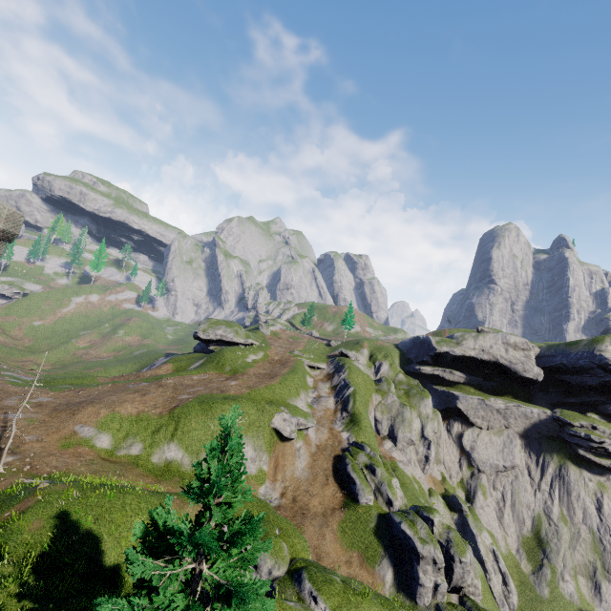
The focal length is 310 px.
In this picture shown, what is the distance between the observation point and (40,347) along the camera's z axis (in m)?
76.8

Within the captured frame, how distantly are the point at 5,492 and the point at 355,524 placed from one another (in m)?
27.8

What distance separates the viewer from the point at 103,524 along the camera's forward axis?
57.2ft

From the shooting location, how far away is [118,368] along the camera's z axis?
6888 centimetres

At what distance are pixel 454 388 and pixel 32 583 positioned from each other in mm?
65752

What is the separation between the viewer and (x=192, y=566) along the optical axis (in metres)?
9.22

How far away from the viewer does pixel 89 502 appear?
59.9 feet

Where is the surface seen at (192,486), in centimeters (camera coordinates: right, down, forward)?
(-328, 525, 887)

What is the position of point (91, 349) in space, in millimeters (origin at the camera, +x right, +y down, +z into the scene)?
(-56081, 11616, 79938)

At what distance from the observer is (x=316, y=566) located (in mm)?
19391

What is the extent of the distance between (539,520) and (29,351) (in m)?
109

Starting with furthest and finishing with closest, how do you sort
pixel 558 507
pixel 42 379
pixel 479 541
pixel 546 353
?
pixel 546 353
pixel 558 507
pixel 42 379
pixel 479 541

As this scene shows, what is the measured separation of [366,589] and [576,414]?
57.4 meters

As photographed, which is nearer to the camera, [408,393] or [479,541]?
[479,541]

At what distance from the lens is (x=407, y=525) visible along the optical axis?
27.5 metres

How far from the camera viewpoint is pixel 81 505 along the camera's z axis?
1797cm

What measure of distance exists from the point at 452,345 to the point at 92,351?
87459mm

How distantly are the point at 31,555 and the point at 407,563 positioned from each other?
26.8m

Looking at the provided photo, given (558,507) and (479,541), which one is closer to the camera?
(479,541)

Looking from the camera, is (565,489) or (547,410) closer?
(565,489)

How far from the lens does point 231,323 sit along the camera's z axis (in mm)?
68125

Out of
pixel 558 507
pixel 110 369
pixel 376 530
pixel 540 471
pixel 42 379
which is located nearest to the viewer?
pixel 376 530

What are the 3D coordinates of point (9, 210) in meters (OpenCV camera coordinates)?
(-16.54, -5.30, 17.05)
